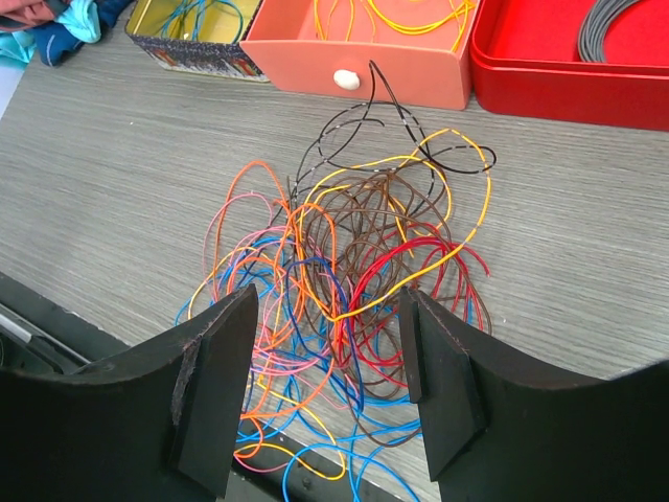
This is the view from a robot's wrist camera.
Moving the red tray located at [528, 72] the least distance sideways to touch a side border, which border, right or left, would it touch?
Right

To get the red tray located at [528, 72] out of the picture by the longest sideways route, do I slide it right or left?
Left

